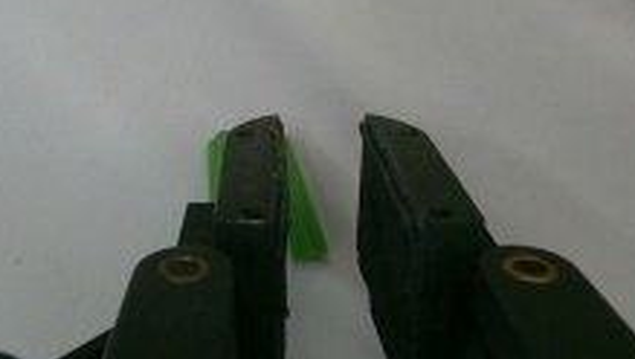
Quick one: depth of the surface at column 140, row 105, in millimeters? It's 127 mm away.
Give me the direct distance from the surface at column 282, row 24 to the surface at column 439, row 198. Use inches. 2.8 in or so.
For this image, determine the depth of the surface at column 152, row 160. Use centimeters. 12.4 cm, roughly.
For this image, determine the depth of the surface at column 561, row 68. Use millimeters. Close to 135 mm.
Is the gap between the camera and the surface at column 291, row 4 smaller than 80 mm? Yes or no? no
